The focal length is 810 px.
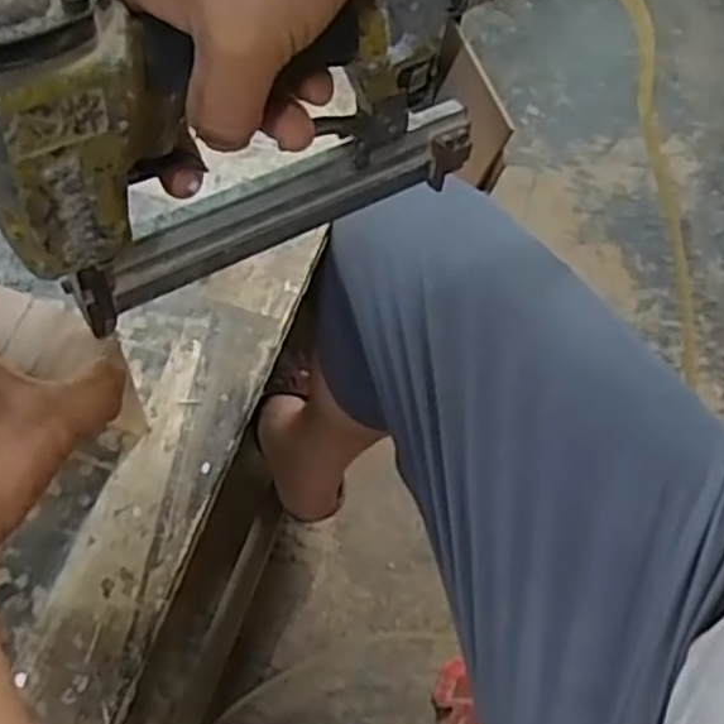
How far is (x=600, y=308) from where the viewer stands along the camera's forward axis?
508 millimetres

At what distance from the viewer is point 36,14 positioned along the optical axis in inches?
8.84

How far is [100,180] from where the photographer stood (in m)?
0.269

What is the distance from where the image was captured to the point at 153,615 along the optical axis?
1.368 ft

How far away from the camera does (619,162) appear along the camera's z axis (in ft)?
4.641

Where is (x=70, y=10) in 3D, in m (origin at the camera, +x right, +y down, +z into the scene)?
(-0.086, -0.103, 0.227)

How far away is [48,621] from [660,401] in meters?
0.359

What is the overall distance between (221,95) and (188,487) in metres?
0.246

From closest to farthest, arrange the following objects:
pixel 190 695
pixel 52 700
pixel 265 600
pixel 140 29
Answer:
pixel 140 29 < pixel 52 700 < pixel 190 695 < pixel 265 600

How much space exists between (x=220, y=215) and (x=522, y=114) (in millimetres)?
1201

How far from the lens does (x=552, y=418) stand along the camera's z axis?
46.5 centimetres

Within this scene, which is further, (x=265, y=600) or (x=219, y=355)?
(x=265, y=600)

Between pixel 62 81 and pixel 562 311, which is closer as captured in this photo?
pixel 62 81

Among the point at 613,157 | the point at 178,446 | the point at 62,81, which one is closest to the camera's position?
the point at 62,81

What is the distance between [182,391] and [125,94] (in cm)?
24.7

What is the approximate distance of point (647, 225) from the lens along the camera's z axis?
1.353m

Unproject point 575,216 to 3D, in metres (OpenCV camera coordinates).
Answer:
(0.353, -0.242, 1.345)

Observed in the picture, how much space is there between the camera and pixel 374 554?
3.521 ft

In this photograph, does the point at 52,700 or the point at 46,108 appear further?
the point at 52,700

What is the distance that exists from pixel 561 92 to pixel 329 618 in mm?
997

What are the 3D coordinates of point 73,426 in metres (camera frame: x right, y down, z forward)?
(-0.115, 0.026, 0.320)

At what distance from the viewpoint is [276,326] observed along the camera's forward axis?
0.497 metres

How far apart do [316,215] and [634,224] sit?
109.0 cm
